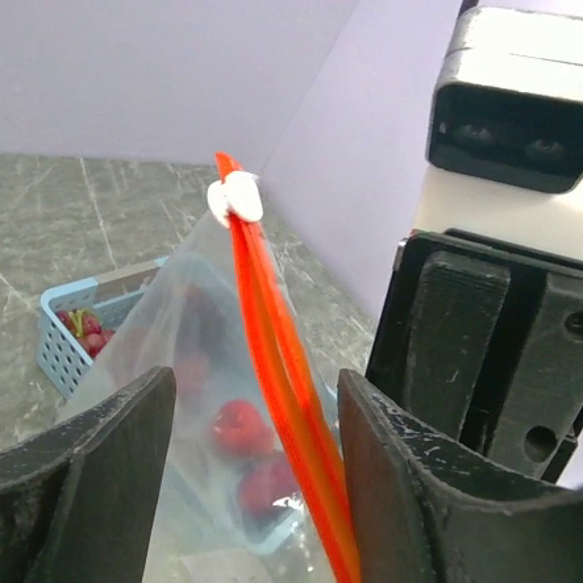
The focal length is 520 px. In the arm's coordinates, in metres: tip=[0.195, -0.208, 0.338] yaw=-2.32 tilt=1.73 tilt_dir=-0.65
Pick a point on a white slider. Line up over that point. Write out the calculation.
White slider: at (237, 196)
Spot straight below the gripper: (279, 384)
Error right in the image ~ -0.031 m
Error up in the image ~ 0.031 m
Image right, in the arm's axes = (cos(yaw), sin(yaw)) = (cos(-2.32), sin(-2.32)) = (-0.681, -0.732)
Image up, in the arm's axes = (-sin(yaw), cos(yaw)) = (0.732, -0.681)
Move = error right * image right + error up * image up = -0.031 * (-0.681, -0.732) + 0.031 * (0.732, -0.681) = (0.044, 0.002) m
Goal = tip + move = (0.195, -0.208) + (0.044, 0.002) = (0.239, -0.206) m
Length of the move = sqrt(0.044**2 + 0.002**2) = 0.044 m
Already lined up (within 0.02 m)? 0.044 >= 0.02, so no
